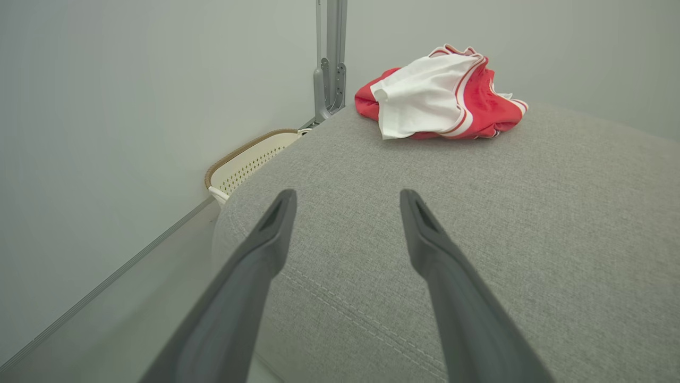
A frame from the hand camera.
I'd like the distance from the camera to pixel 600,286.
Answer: roughly 7.1 inches
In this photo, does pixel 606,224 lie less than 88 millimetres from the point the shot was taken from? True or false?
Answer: false
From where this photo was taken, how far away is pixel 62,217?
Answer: roughly 14.5 inches
